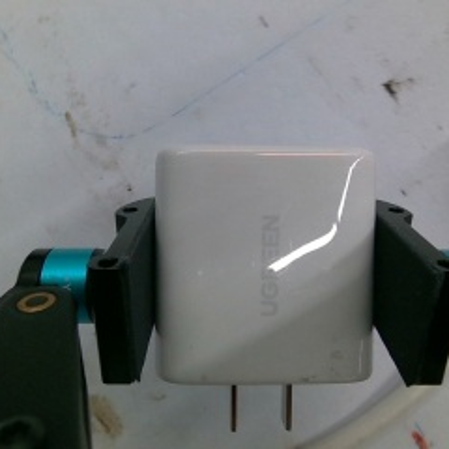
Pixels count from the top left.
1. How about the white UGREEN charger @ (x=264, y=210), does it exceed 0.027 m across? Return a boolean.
True
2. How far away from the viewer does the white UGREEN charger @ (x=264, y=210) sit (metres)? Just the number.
0.088
